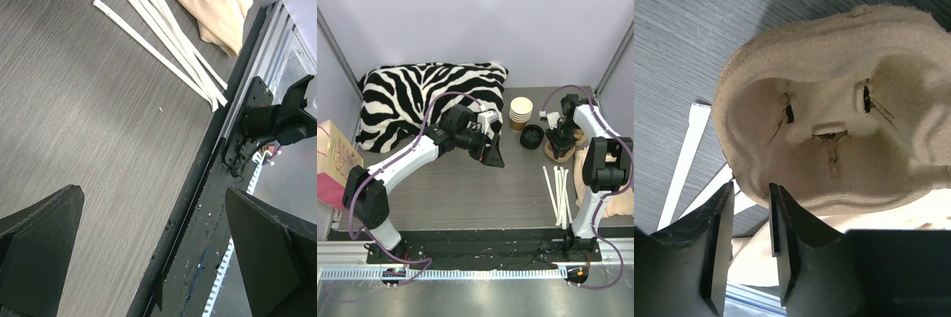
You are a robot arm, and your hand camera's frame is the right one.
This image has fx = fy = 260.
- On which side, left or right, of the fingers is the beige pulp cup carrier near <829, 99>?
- I'd say right.
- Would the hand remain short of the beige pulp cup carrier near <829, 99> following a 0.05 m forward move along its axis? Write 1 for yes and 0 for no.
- 0
